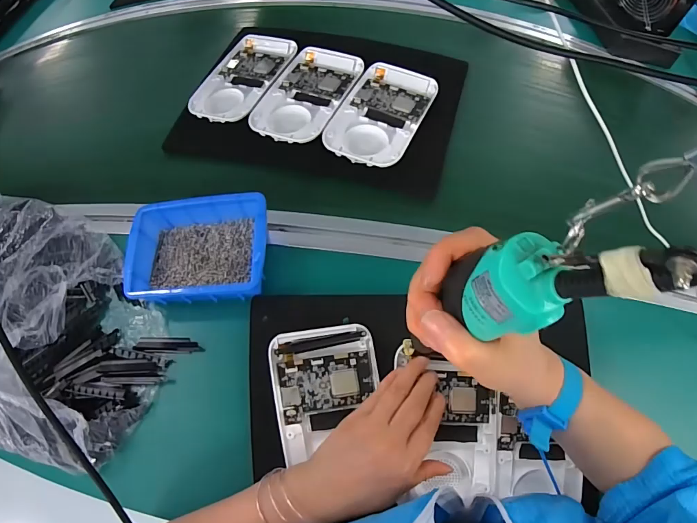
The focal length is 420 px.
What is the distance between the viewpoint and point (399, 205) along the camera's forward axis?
45.8cm

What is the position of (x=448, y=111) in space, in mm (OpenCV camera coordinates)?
(117, -194, 503)

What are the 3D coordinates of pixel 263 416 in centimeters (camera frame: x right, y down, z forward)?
(-8.0, 13.5, 35.7)

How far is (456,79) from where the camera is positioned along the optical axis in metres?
0.531

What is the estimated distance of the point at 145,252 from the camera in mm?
413

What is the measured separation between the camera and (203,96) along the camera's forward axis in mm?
508

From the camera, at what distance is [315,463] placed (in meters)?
0.299

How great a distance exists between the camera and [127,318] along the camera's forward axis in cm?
41.5

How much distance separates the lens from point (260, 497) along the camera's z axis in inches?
11.13

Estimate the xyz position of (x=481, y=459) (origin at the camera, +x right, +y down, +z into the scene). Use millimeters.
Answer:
(116, 177, 335)

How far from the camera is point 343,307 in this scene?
1.310 ft

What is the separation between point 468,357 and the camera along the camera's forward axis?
202 mm

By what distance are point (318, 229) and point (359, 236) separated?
0.159 ft

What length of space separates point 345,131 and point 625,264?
405mm

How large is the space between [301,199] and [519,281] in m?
0.343
